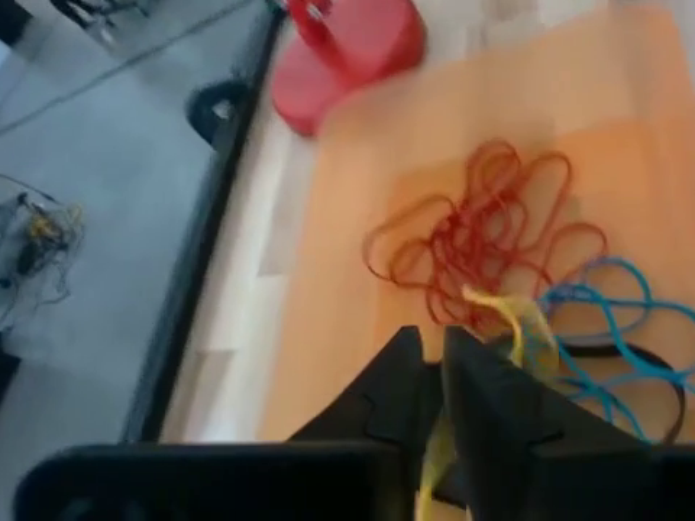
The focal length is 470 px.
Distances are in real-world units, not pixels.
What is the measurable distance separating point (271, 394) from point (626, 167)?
24.1 cm

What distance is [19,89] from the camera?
4.493 m

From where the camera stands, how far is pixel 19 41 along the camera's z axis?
5257 mm

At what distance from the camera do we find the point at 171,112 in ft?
8.938

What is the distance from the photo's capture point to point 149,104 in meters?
2.917

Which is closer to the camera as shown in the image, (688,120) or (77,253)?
(688,120)

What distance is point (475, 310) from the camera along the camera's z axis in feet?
0.791

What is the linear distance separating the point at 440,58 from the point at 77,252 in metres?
2.575

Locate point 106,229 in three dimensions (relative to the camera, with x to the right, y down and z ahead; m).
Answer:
(-1.203, -0.156, 2.459)

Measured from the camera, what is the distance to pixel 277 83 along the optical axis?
0.419 m

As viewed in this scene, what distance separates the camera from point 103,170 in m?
2.815

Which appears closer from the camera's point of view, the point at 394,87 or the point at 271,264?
the point at 394,87

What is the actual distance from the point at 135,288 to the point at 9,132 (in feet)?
9.701

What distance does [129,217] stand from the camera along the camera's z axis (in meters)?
2.395

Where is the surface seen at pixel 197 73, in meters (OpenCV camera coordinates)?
(-0.856, -1.080, 2.783)

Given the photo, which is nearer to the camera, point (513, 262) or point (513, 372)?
point (513, 372)

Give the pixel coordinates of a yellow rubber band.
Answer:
(497, 307)

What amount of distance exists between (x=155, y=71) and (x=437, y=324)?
3364 millimetres
